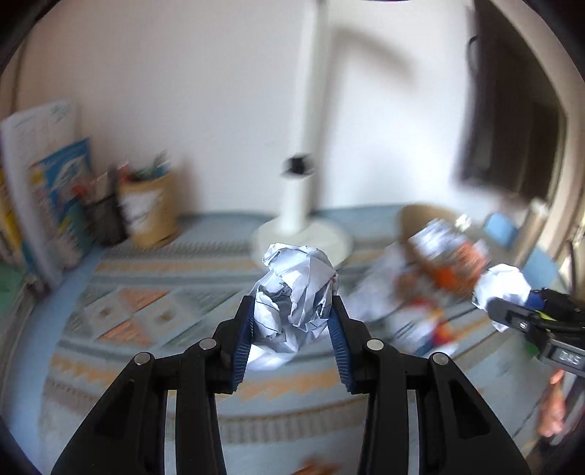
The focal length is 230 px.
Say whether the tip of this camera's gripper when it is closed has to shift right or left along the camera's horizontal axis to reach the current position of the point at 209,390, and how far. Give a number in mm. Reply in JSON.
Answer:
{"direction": "left", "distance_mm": 25}

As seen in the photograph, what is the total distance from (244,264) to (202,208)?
16.8cm

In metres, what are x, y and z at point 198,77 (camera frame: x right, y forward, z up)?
(-0.153, 0.277, 0.279)

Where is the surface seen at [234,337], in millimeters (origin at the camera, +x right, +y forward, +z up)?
(-22, 81, -36)

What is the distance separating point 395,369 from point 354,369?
1.5 centimetres

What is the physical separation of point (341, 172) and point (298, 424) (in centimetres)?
41.9

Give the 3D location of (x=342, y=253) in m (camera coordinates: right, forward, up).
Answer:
(0.083, 0.349, -0.014)

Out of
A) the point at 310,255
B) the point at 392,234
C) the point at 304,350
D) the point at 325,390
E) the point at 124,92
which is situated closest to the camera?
the point at 310,255

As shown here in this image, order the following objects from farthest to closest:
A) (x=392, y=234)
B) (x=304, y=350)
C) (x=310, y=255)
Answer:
(x=392, y=234) → (x=304, y=350) → (x=310, y=255)

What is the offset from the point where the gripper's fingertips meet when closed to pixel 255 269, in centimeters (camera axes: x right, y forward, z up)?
(-5.1, 19.4, -0.3)

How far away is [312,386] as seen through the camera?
0.189 meters

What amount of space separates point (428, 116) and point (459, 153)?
0.157 metres

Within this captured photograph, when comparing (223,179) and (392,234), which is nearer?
(223,179)

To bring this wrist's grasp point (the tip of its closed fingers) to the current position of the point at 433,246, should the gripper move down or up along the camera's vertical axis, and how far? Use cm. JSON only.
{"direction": "up", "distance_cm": 3.1}

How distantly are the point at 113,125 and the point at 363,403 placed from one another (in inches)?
22.13

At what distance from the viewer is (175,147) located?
33.8 cm

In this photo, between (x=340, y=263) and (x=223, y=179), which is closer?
(x=340, y=263)

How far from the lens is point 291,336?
0.312ft

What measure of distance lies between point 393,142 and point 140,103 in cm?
49.9

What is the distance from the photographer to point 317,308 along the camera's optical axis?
0.312 feet

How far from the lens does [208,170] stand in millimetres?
377

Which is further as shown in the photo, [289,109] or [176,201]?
[176,201]

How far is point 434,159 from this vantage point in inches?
16.99

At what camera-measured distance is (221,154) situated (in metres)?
0.366

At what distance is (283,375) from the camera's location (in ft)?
0.648

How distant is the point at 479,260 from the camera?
27.6cm

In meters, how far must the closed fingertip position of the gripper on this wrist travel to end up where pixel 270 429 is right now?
0.132
